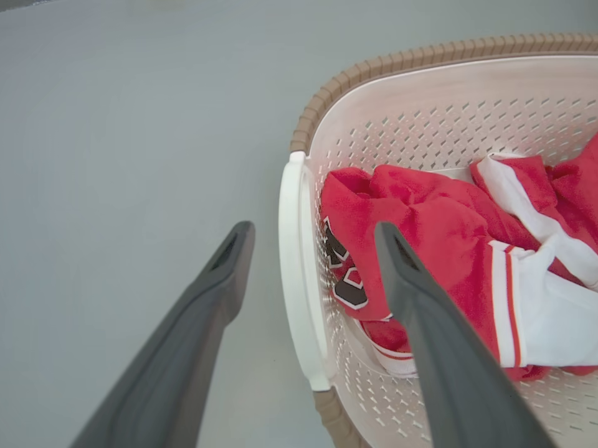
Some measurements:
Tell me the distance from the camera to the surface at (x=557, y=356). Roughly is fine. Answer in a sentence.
Seen from the camera, the surface at (x=557, y=356) lies at a depth of 20 cm.
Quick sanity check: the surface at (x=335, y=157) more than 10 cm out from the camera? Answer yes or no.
yes
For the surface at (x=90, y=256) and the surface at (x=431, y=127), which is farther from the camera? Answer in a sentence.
Of the surface at (x=90, y=256) and the surface at (x=431, y=127), the one farther from the camera is the surface at (x=90, y=256).
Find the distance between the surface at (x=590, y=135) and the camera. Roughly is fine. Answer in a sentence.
The surface at (x=590, y=135) lies at roughly 22 cm from the camera.
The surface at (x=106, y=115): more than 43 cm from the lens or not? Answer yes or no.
no
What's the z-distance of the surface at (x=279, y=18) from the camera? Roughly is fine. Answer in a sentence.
The distance between the camera and the surface at (x=279, y=18) comes out to 35 cm.
